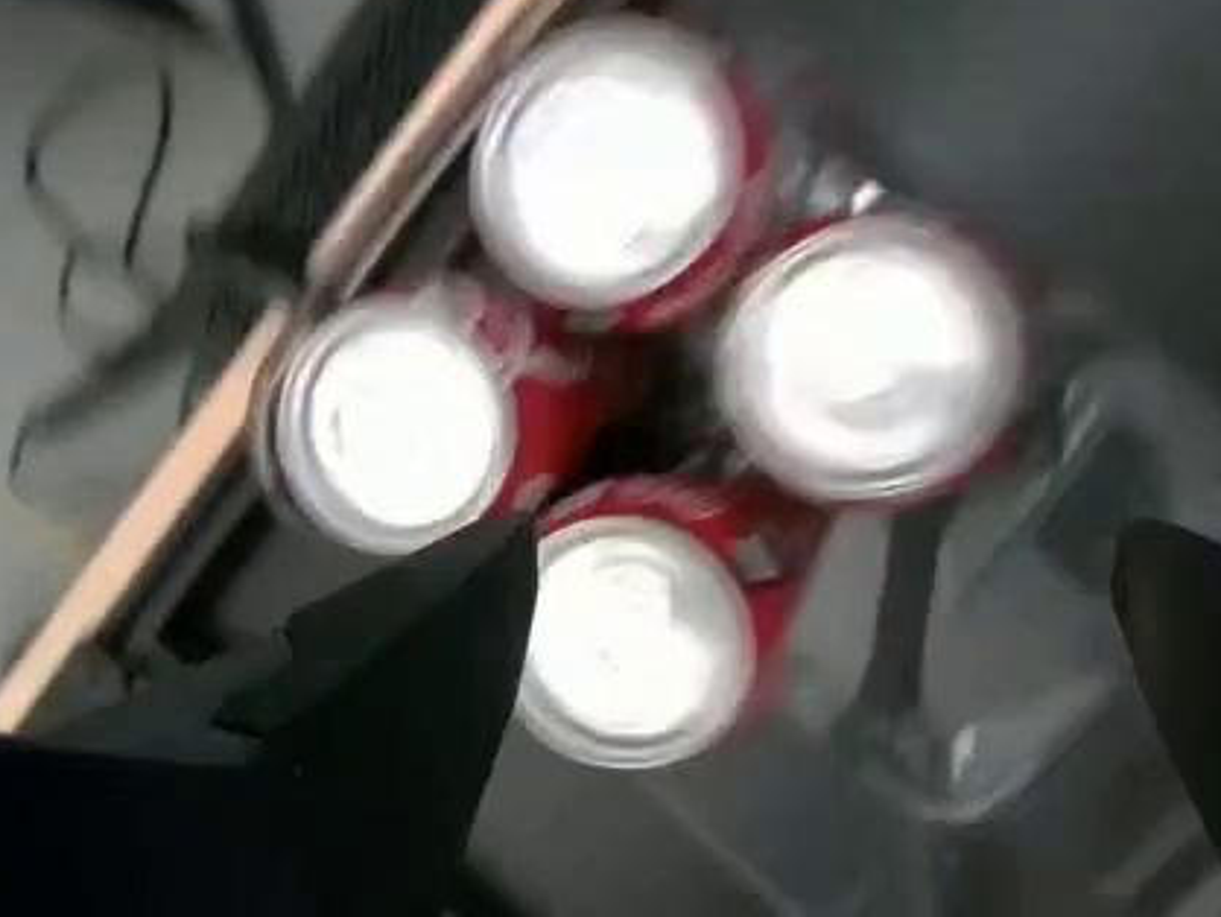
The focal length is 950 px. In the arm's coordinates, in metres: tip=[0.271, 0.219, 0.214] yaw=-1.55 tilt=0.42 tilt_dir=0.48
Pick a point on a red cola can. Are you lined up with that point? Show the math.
Red cola can: pixel (869, 351)
Where the gripper would land: (875, 512)
Offset right in the picture ≈ 0.000 m
Offset up in the picture ≈ 0.030 m
Picture right, in the arm's axes = (cos(yaw), sin(yaw)) = (cos(-1.55), sin(-1.55)) = (0.021, -1.000)
Picture up, in the arm's axes = (-sin(yaw), cos(yaw)) = (1.000, 0.021)
Move = offset right * picture right + offset up * picture up = 0.000 * (0.021, -1.000) + 0.030 * (1.000, 0.021) = (0.030, 0.001) m
Goal = tip + move = (0.271, 0.219) + (0.030, 0.001) = (0.301, 0.220) m
Distance to move = sqrt(0.030^2 + 0.001^2) = 0.030 m
Lined up (within 0.02 m)? 0.030 >= 0.02, so no
